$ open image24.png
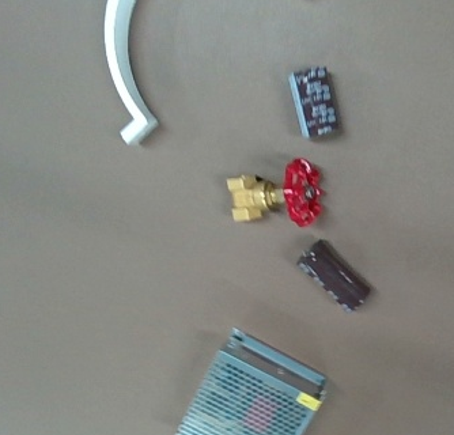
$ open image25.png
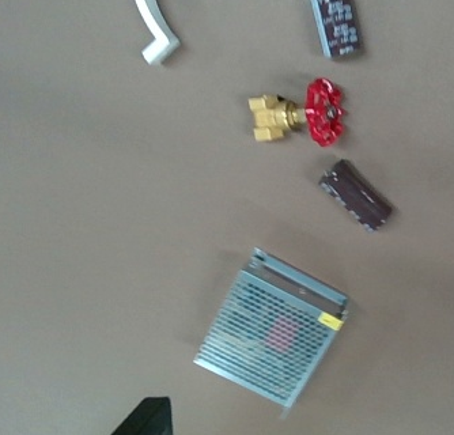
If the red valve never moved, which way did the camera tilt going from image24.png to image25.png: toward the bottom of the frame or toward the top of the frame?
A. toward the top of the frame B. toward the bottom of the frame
B
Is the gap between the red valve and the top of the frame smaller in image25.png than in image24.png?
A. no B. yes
B
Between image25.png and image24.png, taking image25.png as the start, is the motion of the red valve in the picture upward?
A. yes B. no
B
